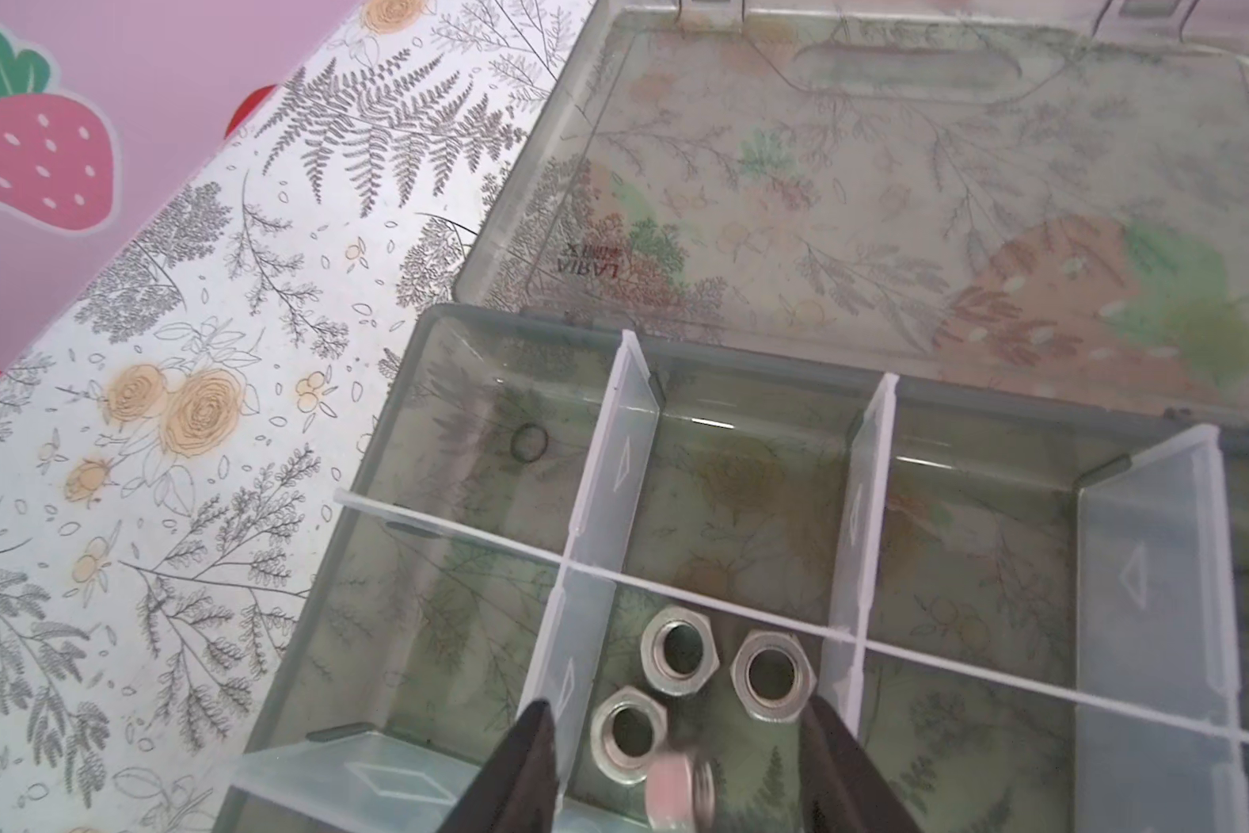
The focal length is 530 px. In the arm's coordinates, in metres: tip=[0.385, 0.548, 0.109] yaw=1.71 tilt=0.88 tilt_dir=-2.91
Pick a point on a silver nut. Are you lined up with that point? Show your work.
Silver nut: pixel (682, 660)
Spot straight below the gripper: (708, 712)
Gap right in the image ≈ -0.008 m
Gap up in the image ≈ 0.014 m
Image right, in the arm's axes = (cos(yaw), sin(yaw)) = (cos(1.71), sin(1.71)) = (-0.139, 0.990)
Image up, in the arm's axes = (-sin(yaw), cos(yaw)) = (-0.990, -0.139)
Move = gap right · image right + gap up · image up = -0.008 · (-0.139, 0.990) + 0.014 · (-0.990, -0.139) = (-0.013, -0.010) m
New position = tip + move = (0.385, 0.548) + (-0.013, -0.010) = (0.372, 0.538) m
Distance to move = √((-0.013)² + (-0.010)²) = 0.016 m
Lined up (within 0.02 m)? 0.016 < 0.02, so yes
